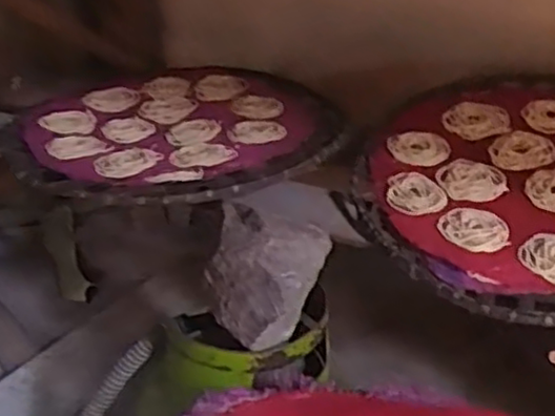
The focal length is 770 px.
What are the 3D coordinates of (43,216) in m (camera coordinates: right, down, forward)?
(-0.488, 0.019, 1.604)

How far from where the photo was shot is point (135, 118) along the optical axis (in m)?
0.985

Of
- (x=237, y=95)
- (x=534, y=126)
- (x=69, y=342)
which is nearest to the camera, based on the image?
(x=534, y=126)

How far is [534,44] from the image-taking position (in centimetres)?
136.2

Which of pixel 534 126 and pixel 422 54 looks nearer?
pixel 534 126

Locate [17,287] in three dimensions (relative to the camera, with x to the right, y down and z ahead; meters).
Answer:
(-0.468, 0.143, 1.382)

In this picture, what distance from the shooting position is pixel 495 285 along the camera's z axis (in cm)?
77.2

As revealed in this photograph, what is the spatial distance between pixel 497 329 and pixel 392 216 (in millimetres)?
452

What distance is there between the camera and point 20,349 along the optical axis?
121.4 cm

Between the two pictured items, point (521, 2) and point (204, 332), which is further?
point (521, 2)

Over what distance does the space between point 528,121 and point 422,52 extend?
493 mm

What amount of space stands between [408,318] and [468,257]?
1.467ft

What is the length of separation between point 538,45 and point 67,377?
0.963 meters

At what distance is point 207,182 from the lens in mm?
852

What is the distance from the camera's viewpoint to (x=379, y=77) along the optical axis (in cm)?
145.7

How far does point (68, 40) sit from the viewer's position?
1.185m

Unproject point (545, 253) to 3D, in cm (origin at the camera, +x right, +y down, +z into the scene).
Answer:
(27.1, 4.6, 78.1)

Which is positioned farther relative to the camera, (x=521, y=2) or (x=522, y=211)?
(x=521, y=2)

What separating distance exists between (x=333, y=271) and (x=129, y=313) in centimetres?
34.3

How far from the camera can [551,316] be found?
0.721 m

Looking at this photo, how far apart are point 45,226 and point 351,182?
918 millimetres

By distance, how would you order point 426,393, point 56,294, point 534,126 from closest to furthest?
point 426,393
point 534,126
point 56,294

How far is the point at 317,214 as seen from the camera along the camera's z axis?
0.852m
